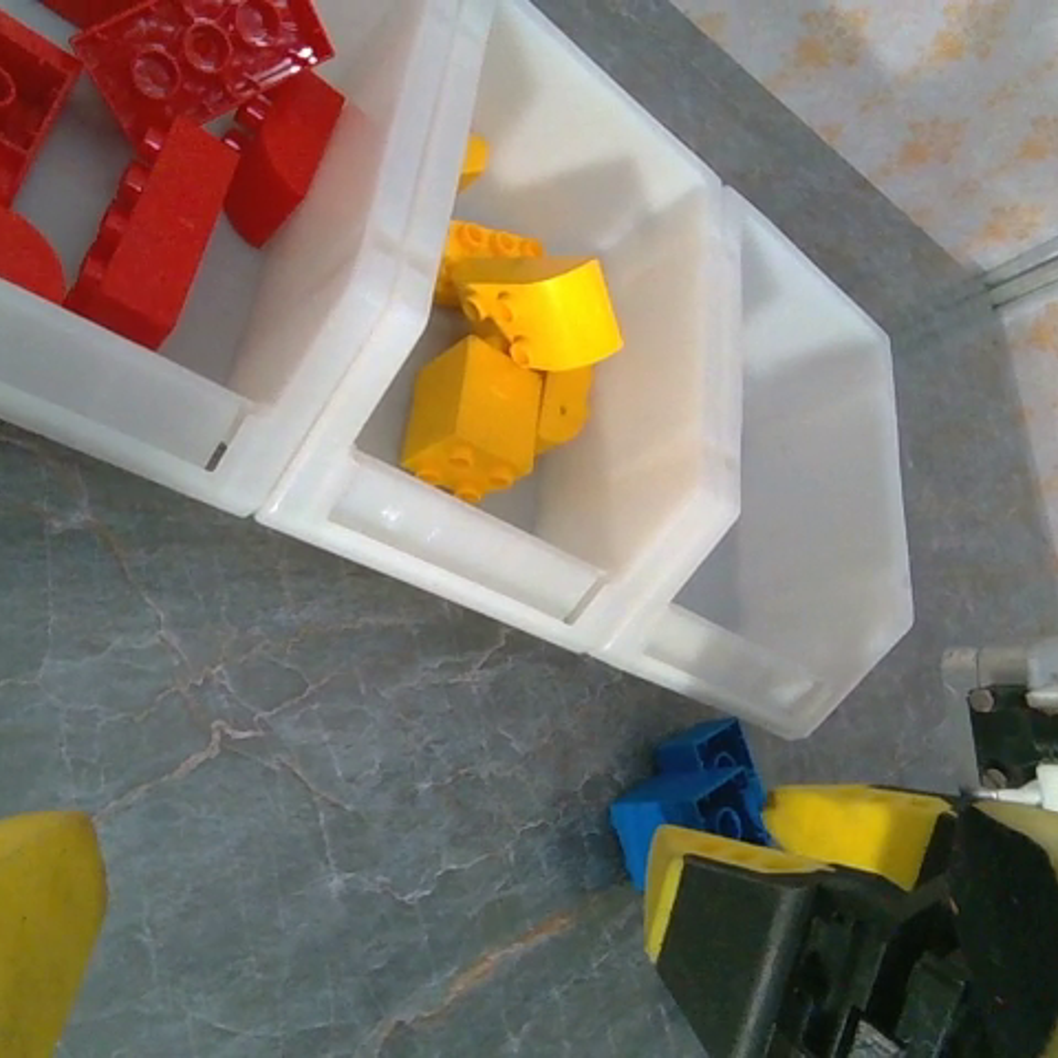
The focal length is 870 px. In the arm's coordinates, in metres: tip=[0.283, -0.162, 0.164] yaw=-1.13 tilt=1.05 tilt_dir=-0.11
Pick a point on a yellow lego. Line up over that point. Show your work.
Yellow lego: pixel (468, 446)
Going straight down, the gripper lands at: (84, 868)
Error right in the picture: about 0.083 m
Error up in the picture: about 0.124 m
Picture right, in the arm's axes = (cos(yaw), sin(yaw)) = (cos(-1.13), sin(-1.13)) = (0.427, -0.904)
Picture up, in the arm's axes = (-sin(yaw), cos(yaw)) = (0.904, 0.427)
Move = error right * picture right + error up * picture up = 0.083 * (0.427, -0.904) + 0.124 * (0.904, 0.427) = (0.148, -0.022) m
New position = tip + move = (0.283, -0.162) + (0.148, -0.022) = (0.431, -0.184) m
Length of the move = sqrt(0.148^2 + (-0.022)^2) = 0.150 m
Already lined up (within 0.02 m)? 0.150 >= 0.02, so no
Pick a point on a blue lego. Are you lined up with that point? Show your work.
Blue lego: pixel (713, 803)
Going straight down, the gripper lands at: (84, 868)
Error right in the picture: about 0.198 m
Error up in the picture: about 0.023 m
Picture right, in the arm's axes = (cos(yaw), sin(yaw)) = (cos(-1.13), sin(-1.13)) = (0.427, -0.904)
Picture up, in the arm's axes = (-sin(yaw), cos(yaw)) = (0.904, 0.427)
Move = error right * picture right + error up * picture up = 0.198 * (0.427, -0.904) + 0.023 * (0.904, 0.427) = (0.105, -0.169) m
New position = tip + move = (0.283, -0.162) + (0.105, -0.169) = (0.388, -0.331) m
Length of the move = sqrt(0.105^2 + (-0.169)^2) = 0.199 m
Lined up (within 0.02 m)? 0.199 >= 0.02, so no
